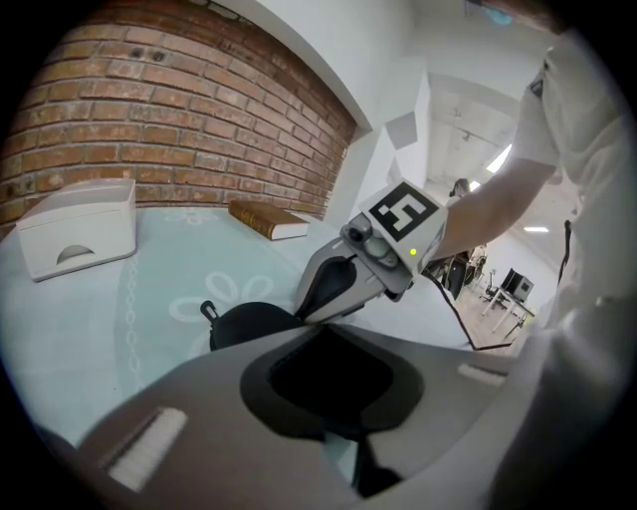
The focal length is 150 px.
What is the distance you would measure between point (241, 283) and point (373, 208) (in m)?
0.196

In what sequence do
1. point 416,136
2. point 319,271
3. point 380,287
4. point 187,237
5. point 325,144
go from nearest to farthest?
point 380,287
point 319,271
point 187,237
point 325,144
point 416,136

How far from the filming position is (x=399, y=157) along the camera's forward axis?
1279mm

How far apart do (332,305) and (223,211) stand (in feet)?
1.558

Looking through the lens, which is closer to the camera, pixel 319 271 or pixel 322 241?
pixel 319 271

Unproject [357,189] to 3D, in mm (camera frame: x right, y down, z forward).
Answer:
(240, -405, 894)

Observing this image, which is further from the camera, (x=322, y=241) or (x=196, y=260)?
(x=322, y=241)

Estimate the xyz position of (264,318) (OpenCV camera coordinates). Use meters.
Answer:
(-0.048, 0.056, 0.120)

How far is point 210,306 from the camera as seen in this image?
0.469 feet

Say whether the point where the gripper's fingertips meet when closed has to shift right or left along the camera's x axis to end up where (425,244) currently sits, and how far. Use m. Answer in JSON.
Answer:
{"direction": "right", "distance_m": 0.078}

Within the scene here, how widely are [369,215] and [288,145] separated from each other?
64.7cm

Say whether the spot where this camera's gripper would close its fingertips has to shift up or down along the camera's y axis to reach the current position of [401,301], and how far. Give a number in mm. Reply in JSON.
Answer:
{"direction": "down", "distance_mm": 53}

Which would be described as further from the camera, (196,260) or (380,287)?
(196,260)

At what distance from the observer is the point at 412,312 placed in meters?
0.272

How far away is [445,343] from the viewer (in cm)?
20.6

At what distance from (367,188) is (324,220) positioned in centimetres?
37.1

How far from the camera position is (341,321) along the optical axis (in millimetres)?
199

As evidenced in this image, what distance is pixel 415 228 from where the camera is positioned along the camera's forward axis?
0.115 metres

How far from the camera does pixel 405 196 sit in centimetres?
12.9

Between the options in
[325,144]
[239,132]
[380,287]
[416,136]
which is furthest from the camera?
[416,136]

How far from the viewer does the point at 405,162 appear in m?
1.542

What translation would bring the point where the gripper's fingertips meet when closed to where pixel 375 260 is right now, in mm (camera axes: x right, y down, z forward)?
(49, -46, 37)

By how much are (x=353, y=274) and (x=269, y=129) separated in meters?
0.647

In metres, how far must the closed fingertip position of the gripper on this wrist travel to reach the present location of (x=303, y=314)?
0.060

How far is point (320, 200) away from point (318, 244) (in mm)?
594

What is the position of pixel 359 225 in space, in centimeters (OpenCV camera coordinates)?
(4.1, -2.9, 14.9)

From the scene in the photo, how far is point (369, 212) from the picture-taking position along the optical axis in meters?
0.148
